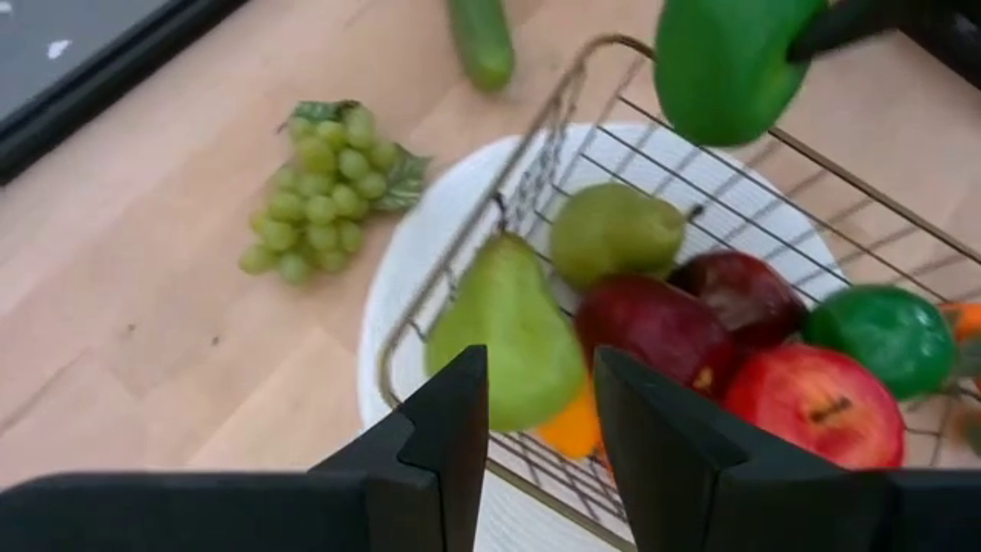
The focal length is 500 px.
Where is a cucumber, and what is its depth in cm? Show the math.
Position in the image: (479, 37)
Opposite edges: (455, 50), (511, 38)
Apparent size = sqrt((511 - 455)^2 + (50 - 38)^2) = 57 px
Real size: about 4.3 cm
Distance = focal length * real size / apparent size = 500 * 4.3 / 57 = 37.7 cm
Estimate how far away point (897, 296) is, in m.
0.26
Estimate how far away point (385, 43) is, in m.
0.37
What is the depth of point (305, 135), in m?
0.30
